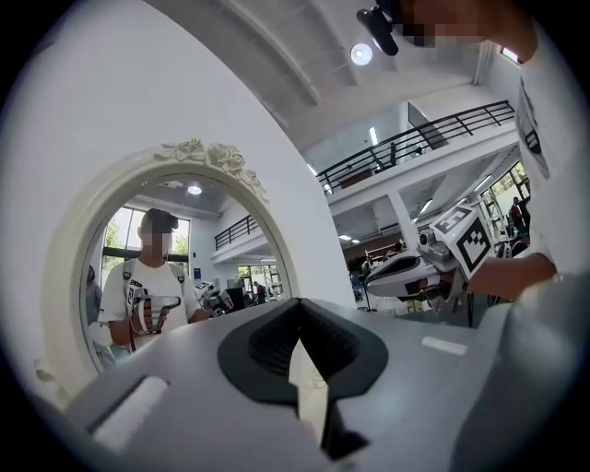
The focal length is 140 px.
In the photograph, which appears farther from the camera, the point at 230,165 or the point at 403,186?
the point at 403,186

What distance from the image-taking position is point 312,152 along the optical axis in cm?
433.4

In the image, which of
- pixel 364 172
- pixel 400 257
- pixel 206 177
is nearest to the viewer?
pixel 400 257

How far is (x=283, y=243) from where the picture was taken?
0.401 meters

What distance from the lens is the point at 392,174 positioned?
2597mm

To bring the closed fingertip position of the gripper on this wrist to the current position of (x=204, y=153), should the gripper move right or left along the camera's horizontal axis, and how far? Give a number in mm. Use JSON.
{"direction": "left", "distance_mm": 201}

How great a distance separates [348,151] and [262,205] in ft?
16.950

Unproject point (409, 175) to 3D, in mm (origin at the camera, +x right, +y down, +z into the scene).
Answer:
(2474, -1307, 2443)

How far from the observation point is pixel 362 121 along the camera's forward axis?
337.1cm

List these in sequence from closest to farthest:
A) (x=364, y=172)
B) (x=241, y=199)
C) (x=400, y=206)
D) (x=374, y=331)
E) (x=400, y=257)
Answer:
(x=374, y=331), (x=400, y=257), (x=241, y=199), (x=400, y=206), (x=364, y=172)

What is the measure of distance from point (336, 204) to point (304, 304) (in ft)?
10.995

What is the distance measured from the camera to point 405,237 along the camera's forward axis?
2324 millimetres

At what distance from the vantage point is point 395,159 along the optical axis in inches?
115.15

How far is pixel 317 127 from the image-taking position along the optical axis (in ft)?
12.111

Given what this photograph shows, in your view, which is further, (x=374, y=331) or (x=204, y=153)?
(x=204, y=153)

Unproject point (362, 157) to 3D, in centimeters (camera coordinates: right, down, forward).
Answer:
(177.8, -212.4, 331.3)

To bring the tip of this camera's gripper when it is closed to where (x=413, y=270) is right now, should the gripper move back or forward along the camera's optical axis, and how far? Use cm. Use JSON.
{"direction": "forward", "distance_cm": 4.3}

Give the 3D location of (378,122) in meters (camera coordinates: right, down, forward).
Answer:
(2.575, -3.600, 3.338)

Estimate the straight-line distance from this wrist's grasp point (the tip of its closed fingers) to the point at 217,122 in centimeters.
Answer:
46.4

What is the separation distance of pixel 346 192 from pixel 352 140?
2.397 metres

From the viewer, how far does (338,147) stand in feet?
13.667

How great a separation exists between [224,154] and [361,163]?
3982 millimetres

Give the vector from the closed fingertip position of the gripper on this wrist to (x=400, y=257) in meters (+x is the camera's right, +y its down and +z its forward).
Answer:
(0.160, -0.016, 0.085)

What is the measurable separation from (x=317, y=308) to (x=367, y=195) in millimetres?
3314

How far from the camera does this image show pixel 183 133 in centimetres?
19.7

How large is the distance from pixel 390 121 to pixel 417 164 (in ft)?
7.770

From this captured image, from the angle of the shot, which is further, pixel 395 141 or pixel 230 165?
pixel 395 141
